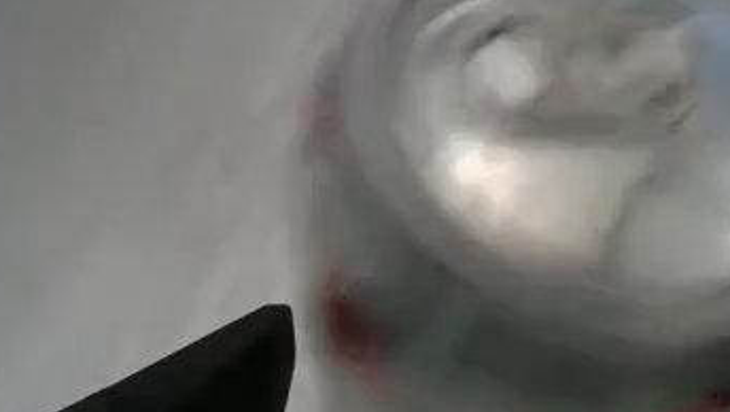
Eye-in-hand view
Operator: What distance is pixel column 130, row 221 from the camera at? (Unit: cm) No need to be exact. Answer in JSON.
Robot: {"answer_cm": 20}
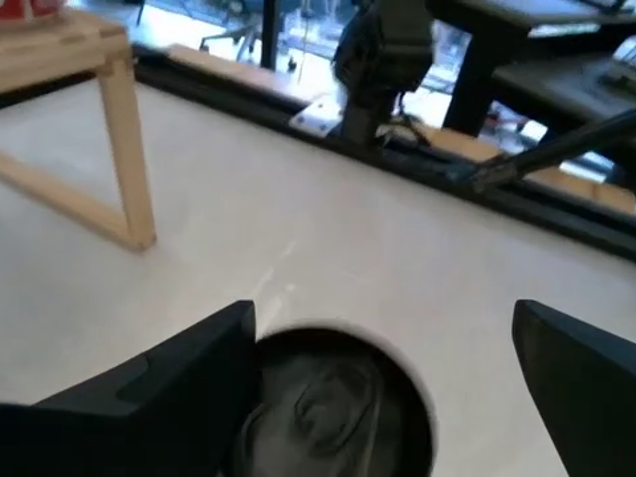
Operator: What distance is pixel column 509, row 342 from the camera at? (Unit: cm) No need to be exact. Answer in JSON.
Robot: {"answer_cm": 33}
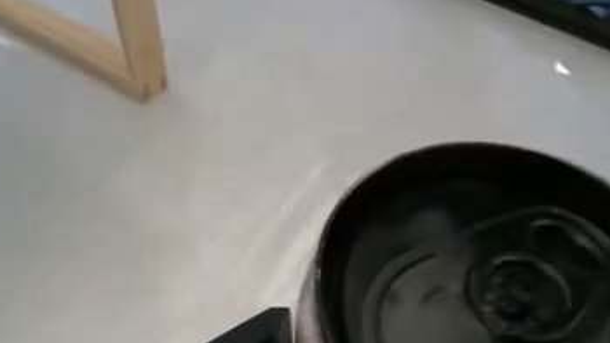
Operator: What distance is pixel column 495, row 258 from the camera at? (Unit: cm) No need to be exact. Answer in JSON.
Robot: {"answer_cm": 8}
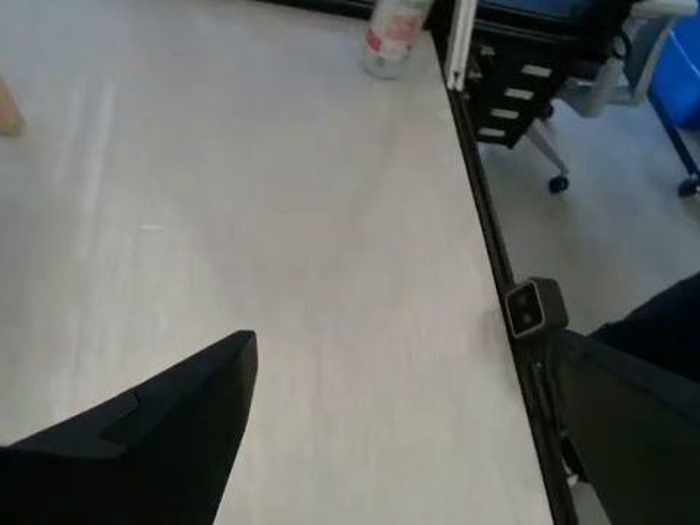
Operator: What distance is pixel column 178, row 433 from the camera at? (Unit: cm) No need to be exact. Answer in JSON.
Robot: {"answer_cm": 7}
